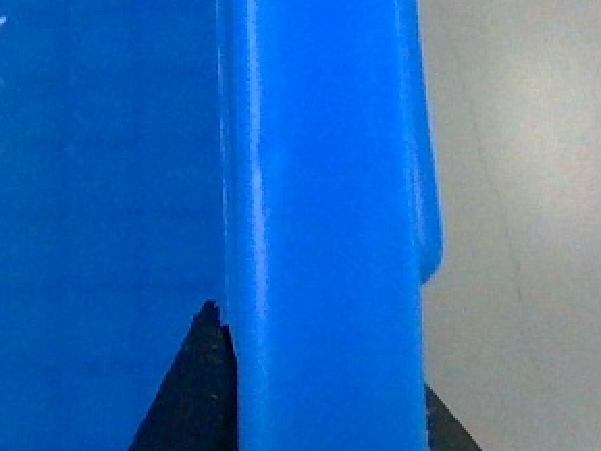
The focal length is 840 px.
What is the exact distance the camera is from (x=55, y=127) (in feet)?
0.773

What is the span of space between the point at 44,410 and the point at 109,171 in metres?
0.068

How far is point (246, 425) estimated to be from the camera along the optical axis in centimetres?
7.3

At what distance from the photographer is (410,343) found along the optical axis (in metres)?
0.073

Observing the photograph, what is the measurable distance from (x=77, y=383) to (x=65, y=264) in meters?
0.032

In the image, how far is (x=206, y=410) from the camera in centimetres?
7.5

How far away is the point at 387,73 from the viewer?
75 millimetres

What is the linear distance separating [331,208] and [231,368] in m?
0.018

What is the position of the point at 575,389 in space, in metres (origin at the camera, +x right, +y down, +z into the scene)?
(0.340, 0.203, 1.098)

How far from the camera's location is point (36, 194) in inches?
9.15

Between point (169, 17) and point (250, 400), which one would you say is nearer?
point (250, 400)

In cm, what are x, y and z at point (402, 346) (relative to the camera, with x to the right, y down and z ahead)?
(0.8, 1.0, 7.3)

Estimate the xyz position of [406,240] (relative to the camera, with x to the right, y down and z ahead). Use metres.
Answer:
(0.009, 0.001, 0.074)

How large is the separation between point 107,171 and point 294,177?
17.0 centimetres

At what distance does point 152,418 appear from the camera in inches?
2.97

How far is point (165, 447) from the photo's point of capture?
0.234 feet

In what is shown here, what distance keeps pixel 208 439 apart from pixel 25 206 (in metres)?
0.176

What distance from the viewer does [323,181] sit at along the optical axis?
0.243ft

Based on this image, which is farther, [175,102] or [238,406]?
[175,102]

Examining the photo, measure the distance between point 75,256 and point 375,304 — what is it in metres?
0.172

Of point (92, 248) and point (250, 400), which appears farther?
point (92, 248)
